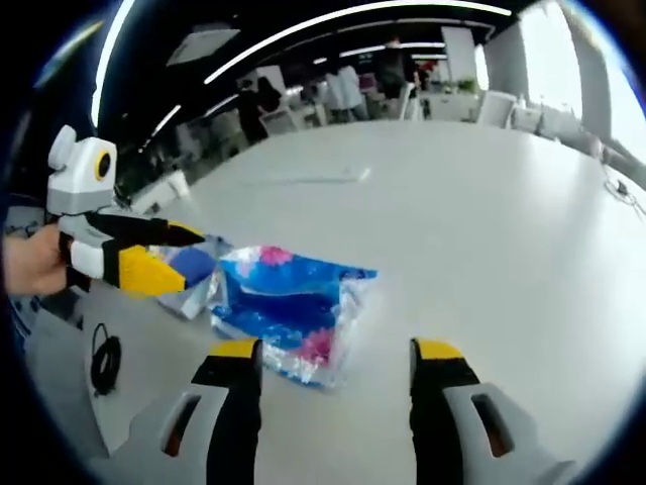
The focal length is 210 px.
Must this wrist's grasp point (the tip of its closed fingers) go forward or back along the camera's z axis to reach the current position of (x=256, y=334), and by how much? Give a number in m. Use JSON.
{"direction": "forward", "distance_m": 0.029}

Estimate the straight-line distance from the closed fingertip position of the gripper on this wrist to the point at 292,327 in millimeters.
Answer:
51

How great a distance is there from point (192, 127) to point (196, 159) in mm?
787

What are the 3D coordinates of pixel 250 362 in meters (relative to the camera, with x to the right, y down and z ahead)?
(-0.036, 0.051, 0.079)

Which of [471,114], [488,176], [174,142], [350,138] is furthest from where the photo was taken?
[174,142]

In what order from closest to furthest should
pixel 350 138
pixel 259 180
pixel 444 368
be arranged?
pixel 444 368, pixel 259 180, pixel 350 138

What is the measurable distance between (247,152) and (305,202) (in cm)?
77.8

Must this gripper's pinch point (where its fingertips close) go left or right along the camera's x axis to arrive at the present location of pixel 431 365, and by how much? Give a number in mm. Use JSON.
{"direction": "right", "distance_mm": 29}

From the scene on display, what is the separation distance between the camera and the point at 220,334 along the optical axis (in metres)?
0.168

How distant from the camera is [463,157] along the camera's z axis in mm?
348

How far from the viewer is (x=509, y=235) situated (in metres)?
0.175

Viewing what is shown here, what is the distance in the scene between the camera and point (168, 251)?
0.949ft

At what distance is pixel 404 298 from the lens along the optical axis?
0.525ft

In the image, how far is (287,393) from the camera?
4.74 inches

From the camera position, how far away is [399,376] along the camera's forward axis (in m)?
0.115

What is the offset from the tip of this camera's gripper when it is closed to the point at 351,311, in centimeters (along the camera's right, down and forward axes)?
(0.1, -1.3, 0.8)

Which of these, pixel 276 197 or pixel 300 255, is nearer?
pixel 300 255

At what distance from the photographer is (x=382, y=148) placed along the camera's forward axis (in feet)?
1.496

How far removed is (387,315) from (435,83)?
4147 millimetres

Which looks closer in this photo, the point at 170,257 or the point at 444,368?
the point at 444,368

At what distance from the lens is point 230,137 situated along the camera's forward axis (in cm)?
374.4

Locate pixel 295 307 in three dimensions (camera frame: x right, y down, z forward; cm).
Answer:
(-2.8, 4.6, 15.3)

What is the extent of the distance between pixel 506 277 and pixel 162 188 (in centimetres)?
229.5

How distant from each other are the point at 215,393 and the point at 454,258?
20.2cm

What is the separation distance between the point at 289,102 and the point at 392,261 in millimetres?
3647

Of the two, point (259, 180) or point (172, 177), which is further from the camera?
point (172, 177)

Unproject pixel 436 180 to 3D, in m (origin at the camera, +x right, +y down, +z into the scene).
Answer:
(0.160, -0.102, 0.291)
